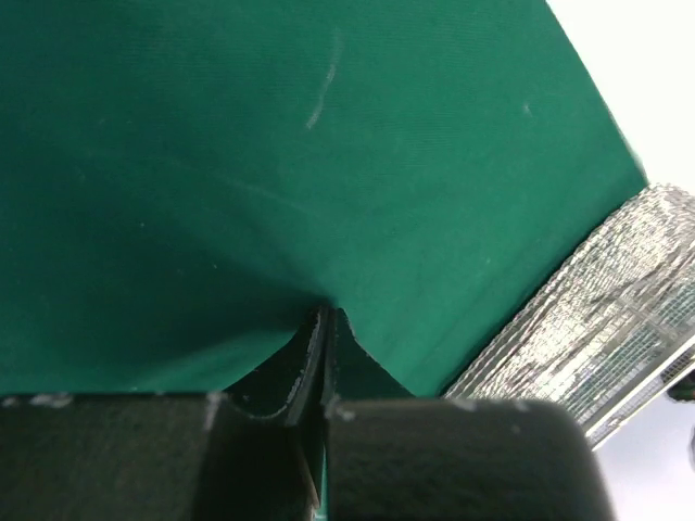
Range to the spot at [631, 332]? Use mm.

208 mm

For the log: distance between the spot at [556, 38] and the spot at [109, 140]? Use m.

0.121 m

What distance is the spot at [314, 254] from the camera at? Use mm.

126 mm

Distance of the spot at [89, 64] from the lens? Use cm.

7.0 cm

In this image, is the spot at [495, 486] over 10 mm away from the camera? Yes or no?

yes

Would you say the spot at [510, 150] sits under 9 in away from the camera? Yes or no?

yes

